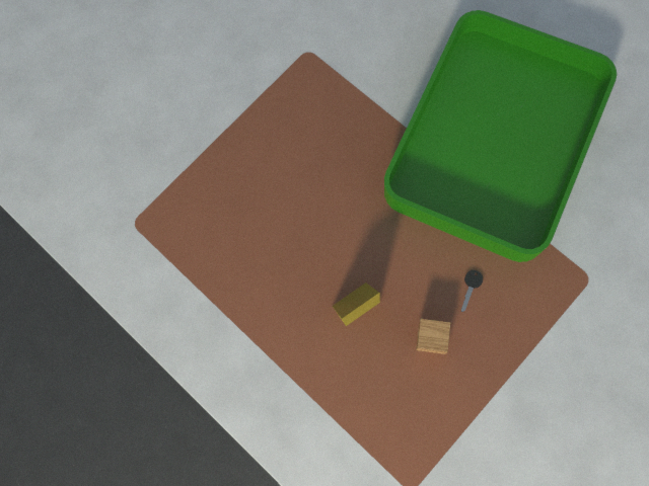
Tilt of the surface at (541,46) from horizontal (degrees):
90
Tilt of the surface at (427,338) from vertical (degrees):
90
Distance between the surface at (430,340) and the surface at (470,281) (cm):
10.1
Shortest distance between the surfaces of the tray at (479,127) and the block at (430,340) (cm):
11.3
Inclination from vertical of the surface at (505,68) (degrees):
90
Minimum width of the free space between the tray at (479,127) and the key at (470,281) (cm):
3.2
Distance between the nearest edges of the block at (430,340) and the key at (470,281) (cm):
2.5
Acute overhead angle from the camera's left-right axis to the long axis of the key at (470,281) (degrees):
76
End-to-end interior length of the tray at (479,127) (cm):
28.4
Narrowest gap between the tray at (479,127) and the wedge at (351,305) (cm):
10.5
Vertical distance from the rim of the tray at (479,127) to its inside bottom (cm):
4.0
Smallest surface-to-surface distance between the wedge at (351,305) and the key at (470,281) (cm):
10.4
